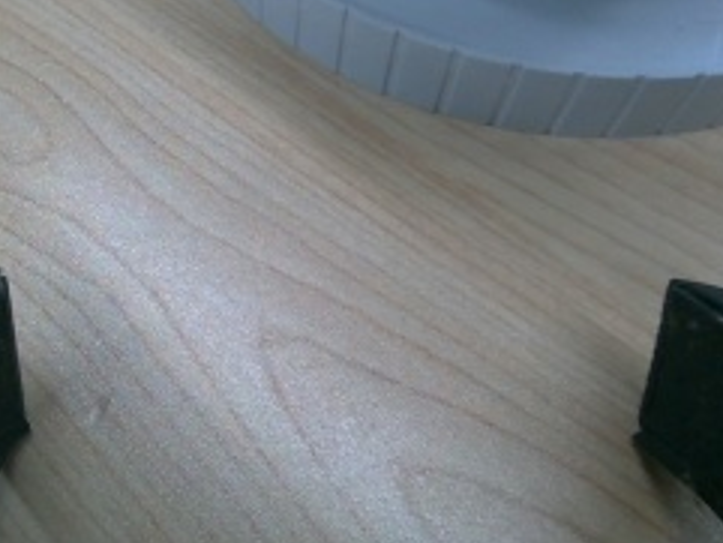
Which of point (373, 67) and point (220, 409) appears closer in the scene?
point (220, 409)

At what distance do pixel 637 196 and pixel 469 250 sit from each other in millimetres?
32

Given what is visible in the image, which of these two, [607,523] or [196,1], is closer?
[607,523]

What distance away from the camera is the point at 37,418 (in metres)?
0.09

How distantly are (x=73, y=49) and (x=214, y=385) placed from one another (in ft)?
0.25

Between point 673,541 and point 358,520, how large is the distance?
4.2 cm

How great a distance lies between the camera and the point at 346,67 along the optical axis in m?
0.12

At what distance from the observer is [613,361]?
0.346 ft

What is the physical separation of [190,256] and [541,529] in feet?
0.21

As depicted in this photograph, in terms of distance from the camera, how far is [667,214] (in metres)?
0.12

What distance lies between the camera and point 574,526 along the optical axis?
94 mm

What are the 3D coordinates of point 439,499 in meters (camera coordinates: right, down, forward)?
(0.010, 0.031, 0.093)

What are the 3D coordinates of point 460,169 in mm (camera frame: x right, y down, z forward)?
(17, -18, 118)

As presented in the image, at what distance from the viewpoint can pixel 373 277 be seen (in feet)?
0.35

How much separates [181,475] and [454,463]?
0.04 metres

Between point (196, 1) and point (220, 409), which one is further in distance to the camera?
point (196, 1)

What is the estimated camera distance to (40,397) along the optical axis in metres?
0.09

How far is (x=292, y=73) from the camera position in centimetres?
12.5

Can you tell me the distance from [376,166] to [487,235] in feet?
0.07

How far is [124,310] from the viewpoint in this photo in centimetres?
9.9

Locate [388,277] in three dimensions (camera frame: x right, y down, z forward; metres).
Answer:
(0.004, 0.001, 0.107)
